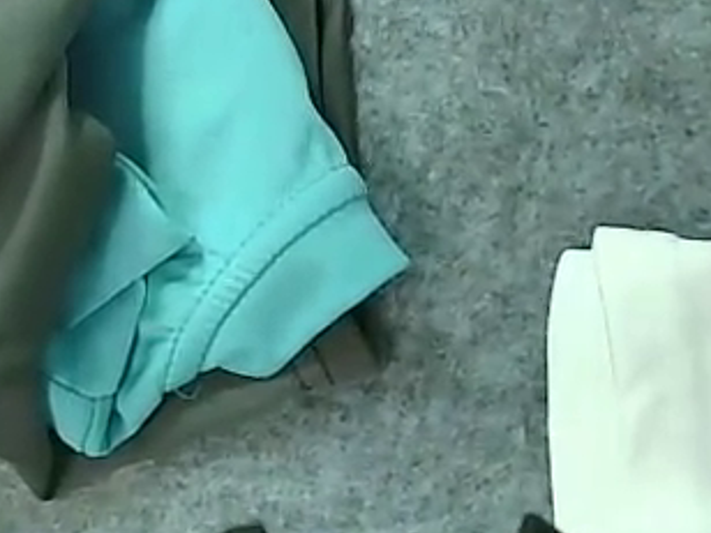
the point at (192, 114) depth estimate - 25 cm
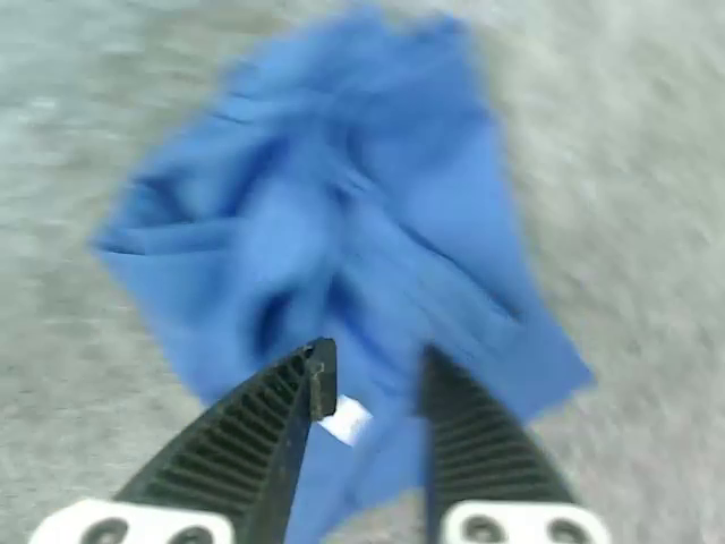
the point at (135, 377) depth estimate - 21 cm
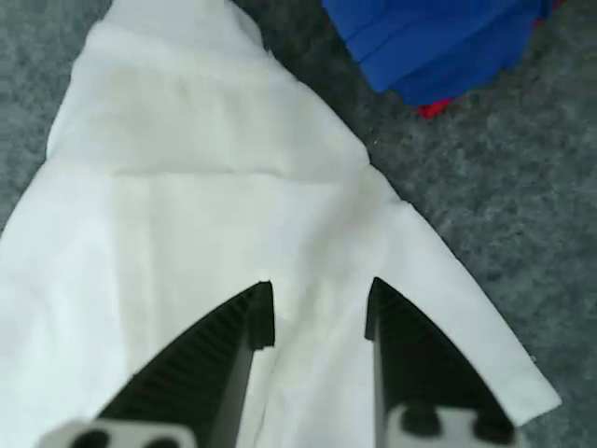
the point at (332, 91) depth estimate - 16 cm
